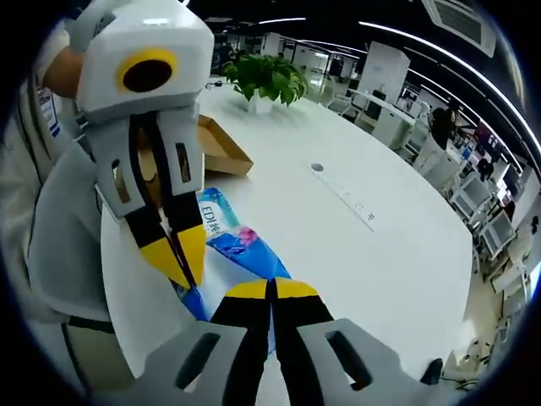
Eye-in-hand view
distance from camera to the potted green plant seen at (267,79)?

59.5 centimetres

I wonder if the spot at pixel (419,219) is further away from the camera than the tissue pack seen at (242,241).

yep

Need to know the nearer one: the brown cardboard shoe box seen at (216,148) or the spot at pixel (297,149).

the brown cardboard shoe box seen at (216,148)

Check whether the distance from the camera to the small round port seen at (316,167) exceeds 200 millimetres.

yep

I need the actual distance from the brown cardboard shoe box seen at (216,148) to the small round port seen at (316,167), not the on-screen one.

29.2 centimetres

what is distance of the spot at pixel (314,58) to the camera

471.1 centimetres

